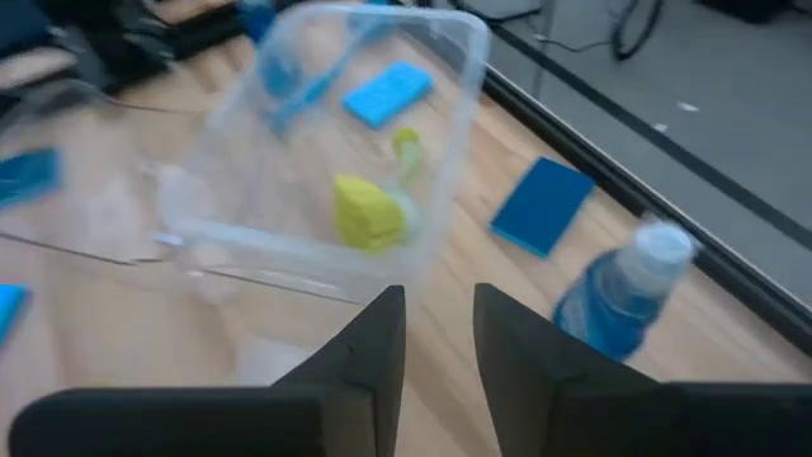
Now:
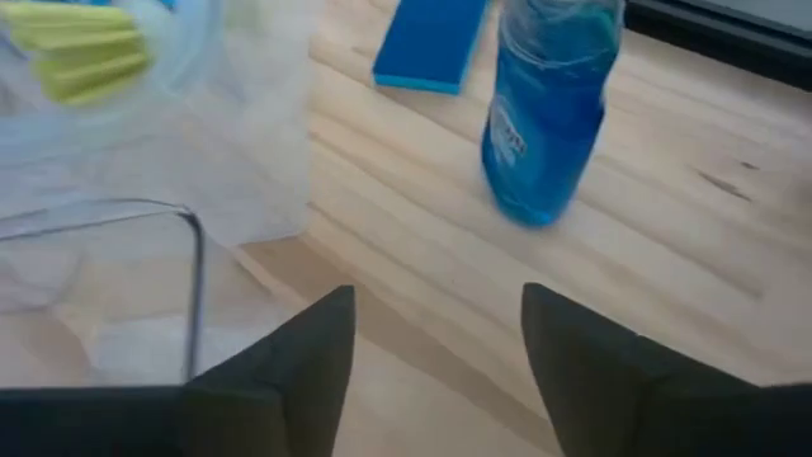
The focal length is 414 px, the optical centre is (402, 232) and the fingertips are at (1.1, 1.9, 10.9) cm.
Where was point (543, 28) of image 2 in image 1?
[622, 294]
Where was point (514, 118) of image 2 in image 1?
[586, 321]
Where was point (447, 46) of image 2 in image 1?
[548, 223]
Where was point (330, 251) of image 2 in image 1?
[430, 353]
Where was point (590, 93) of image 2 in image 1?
[638, 333]
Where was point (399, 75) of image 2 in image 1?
[508, 232]
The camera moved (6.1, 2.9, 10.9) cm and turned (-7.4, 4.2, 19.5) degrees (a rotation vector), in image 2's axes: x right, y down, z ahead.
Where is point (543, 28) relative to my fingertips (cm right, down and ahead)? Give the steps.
In image 1: (622, 294)
Lens distortion: small
Corrected for the turn = (622, 294) rotated by (7.4, -4.2, -19.5) degrees = (584, 171)
Shift in y = 171 − 28 = 143 px
Pixels from centre = 171 − 232 = -61 px
Depth = (focal length × move down − pixels from centre × move ahead) / shift = (414 × 2.9 − (-61) × 10.9) / 143 = (1200.6 − (-664.9)) / 143 = 1865.5 / 143 = 13.0 cm
Right of the camera = (x − centre x) × depth / focal length = (543 − 402) × 13.0 / 414 = 4.4 cm
Down from the camera = (y − centre y) × depth / focal length = (28 − 232) × 13.0 / 414 = -6.4 cm
Offset = (right, down, depth) − fingertips = (4.4, -6.4, 13.0) − (1.1, 1.9, 10.9) = (3.3, -8.3, 2.1) cm
Would closing now pinch that exact spot? no
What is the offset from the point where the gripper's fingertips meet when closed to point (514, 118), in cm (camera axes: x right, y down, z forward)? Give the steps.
In image 1: (586, 321)
Lens distortion: small
Corrected for the turn = (586, 321) rotated by (7.4, -4.2, -19.5) degrees = (559, 207)
Shift in y = 207 − 118 = 89 px
Pixels from centre = 207 − 232 = -25 px
Depth = (focal length × move down − pixels from centre × move ahead) / shift = (414 × 2.9 − (-25) × 10.9) / 89 = (1200.6 − (-272.5)) / 89 = 1473.1 / 89 = 16.6 cm
Right of the camera = (x − centre x) × depth / focal length = (514 − 402) × 16.6 / 414 = 4.5 cm
Down from the camera = (y − centre y) × depth / focal length = (118 − 232) × 16.6 / 414 = -4.6 cm
Offset = (right, down, depth) − fingertips = (4.5, -4.6, 16.6) − (1.1, 1.9, 10.9) = (3.4, -6.5, 5.7) cm
Would closing now pinch that exact spot? no
